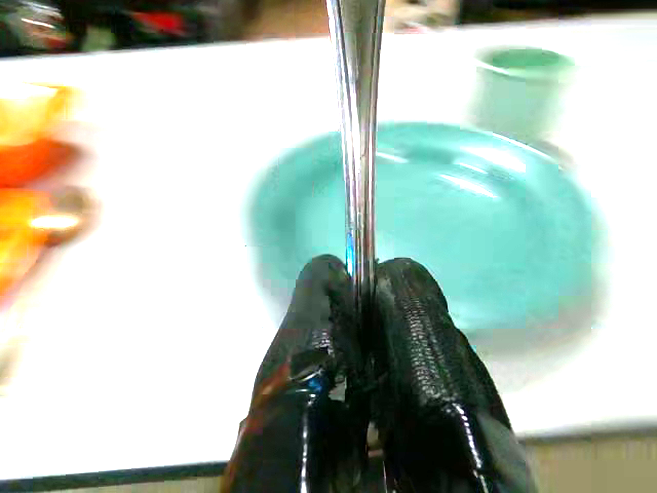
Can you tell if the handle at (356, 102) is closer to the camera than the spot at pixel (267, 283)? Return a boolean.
True
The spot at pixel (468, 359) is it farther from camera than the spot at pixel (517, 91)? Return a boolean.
False
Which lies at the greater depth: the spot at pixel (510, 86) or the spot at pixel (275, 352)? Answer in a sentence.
Between the spot at pixel (510, 86) and the spot at pixel (275, 352), the one lying at greater depth is the spot at pixel (510, 86).
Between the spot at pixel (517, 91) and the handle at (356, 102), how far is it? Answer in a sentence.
The real-world distance between the handle at (356, 102) and the spot at pixel (517, 91) is approximately 28.5 cm.
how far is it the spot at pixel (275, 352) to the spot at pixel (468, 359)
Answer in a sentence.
From the spot at pixel (275, 352) to the spot at pixel (468, 359) it is 3.0 cm.
